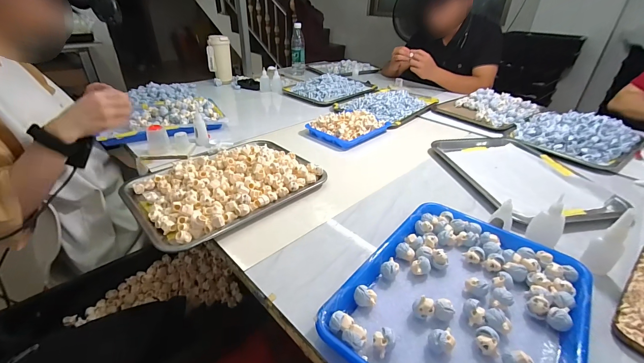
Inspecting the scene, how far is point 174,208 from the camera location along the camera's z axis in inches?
20.14

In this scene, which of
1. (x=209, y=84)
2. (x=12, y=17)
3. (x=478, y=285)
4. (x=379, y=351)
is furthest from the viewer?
(x=209, y=84)

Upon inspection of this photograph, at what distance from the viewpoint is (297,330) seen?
36.0cm

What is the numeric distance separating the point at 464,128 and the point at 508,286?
64.8 centimetres

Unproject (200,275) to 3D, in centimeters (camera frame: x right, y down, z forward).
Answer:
(-28.3, 21.9, 69.0)

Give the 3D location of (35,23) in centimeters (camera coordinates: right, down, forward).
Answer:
(-56.1, -30.9, 57.9)

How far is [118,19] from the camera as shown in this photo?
640 mm

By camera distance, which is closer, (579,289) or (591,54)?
(579,289)

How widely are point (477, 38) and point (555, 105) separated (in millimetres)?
1236

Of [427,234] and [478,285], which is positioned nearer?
[478,285]

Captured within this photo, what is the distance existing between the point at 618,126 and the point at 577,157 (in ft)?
0.58

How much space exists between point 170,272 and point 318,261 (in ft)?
1.40

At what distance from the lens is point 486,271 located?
1.405ft

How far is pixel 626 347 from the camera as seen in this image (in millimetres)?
344

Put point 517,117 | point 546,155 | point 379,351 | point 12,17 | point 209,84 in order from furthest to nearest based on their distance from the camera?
point 209,84, point 517,117, point 546,155, point 12,17, point 379,351

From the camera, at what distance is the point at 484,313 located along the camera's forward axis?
357 mm

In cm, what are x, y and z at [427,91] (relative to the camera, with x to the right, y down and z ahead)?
(45.1, -38.4, 126.3)

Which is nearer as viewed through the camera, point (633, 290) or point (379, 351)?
point (379, 351)

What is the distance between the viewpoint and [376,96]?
3.390ft

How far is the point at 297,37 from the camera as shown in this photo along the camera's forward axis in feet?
4.46

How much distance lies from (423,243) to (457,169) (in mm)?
295

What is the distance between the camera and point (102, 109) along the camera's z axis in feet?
1.80

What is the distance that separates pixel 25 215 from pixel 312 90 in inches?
34.41
